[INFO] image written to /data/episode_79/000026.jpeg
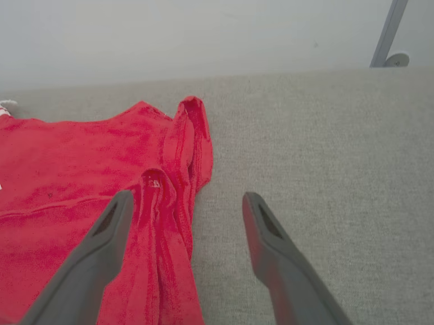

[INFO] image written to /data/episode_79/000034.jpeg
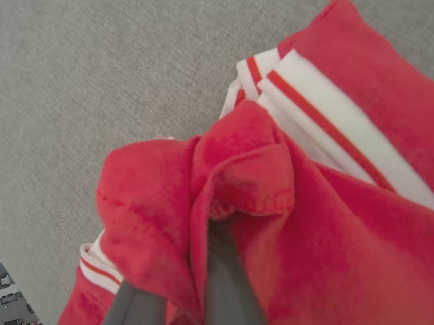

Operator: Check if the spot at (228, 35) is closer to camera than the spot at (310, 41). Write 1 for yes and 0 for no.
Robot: 0
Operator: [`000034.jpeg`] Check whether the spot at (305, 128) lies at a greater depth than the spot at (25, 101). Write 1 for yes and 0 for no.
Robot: 0
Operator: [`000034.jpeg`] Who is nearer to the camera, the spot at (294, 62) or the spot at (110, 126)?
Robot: Looks like the spot at (294, 62).
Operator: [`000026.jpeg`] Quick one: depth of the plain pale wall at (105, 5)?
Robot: Somewhere near 44.0 centimetres.
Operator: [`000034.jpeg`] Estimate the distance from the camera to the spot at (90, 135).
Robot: The camera is 15.7 centimetres from the spot at (90, 135).
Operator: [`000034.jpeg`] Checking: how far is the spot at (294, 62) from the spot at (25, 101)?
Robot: Just about 17.5 centimetres.
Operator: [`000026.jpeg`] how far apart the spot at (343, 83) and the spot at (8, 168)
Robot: Looks like 39.0 centimetres.
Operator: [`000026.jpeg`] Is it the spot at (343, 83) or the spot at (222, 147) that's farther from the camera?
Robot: That's the spot at (343, 83).
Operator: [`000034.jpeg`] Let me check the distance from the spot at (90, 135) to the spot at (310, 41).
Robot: Best guess: 12.4 centimetres.
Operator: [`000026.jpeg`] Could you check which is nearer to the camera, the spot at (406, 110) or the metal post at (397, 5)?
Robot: That's the spot at (406, 110).
